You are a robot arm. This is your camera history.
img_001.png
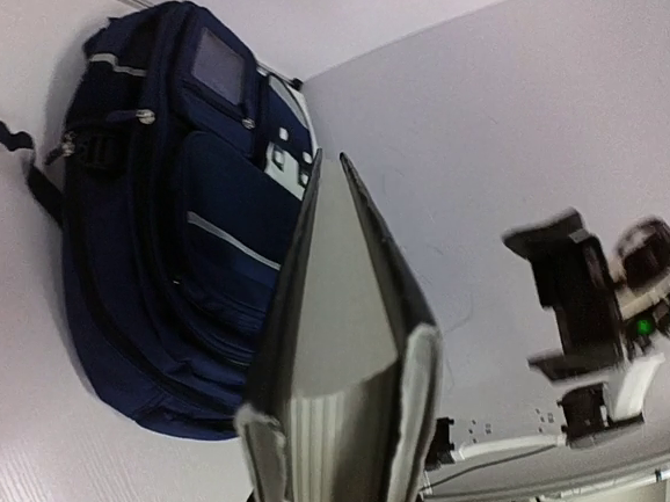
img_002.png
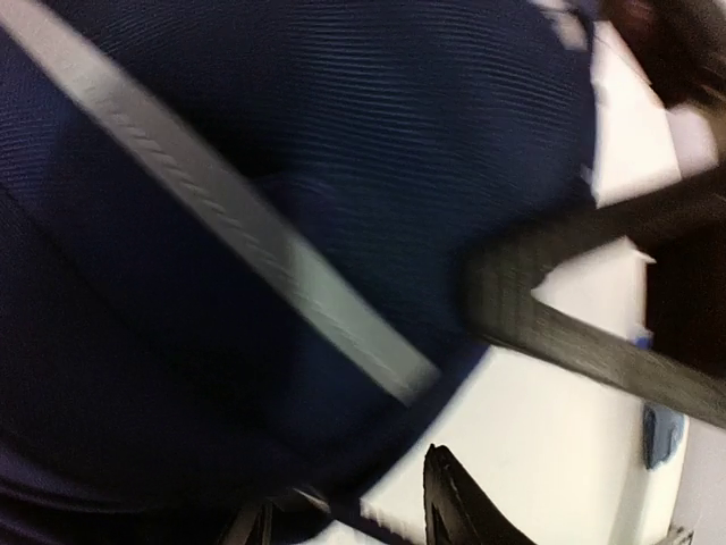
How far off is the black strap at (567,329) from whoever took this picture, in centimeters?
That's 6.4 centimeters.
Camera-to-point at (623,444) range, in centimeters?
I'd say 28.7 centimeters.
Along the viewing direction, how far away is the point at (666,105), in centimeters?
Roughly 9.1 centimeters from the viewpoint.
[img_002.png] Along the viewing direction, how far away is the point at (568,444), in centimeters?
Maybe 25.6 centimeters.
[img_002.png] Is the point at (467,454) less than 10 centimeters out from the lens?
no
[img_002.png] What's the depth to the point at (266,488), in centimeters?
Close to 7.1 centimeters.
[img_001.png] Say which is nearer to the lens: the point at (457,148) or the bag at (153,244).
the bag at (153,244)
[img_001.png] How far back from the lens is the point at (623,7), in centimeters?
The depth is 56.8 centimeters.
